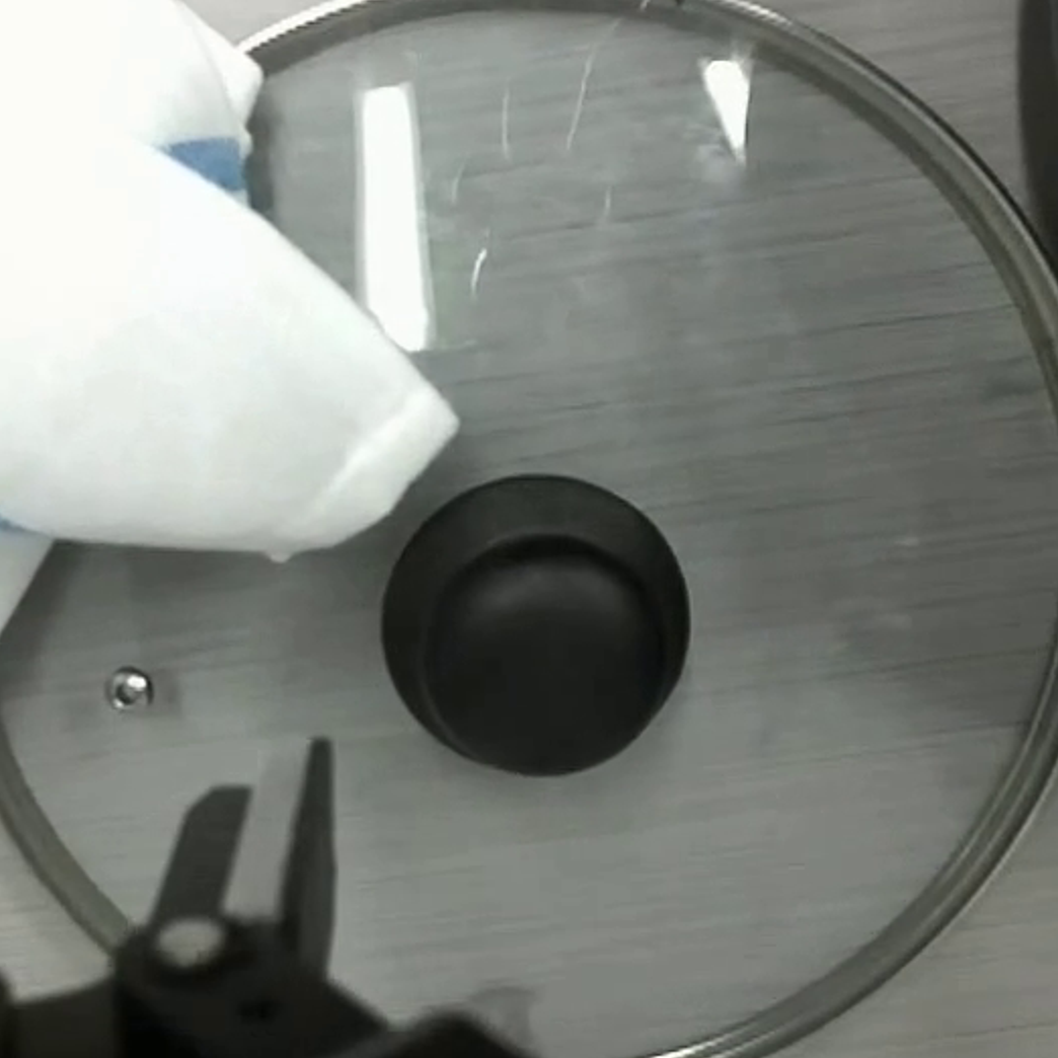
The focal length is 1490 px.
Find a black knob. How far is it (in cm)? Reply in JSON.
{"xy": [538, 582], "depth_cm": 25.7}
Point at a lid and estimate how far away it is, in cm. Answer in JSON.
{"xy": [708, 734], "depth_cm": 32.8}
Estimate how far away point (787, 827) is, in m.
0.34
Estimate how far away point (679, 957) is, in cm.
34.4
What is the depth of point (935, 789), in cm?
33.2
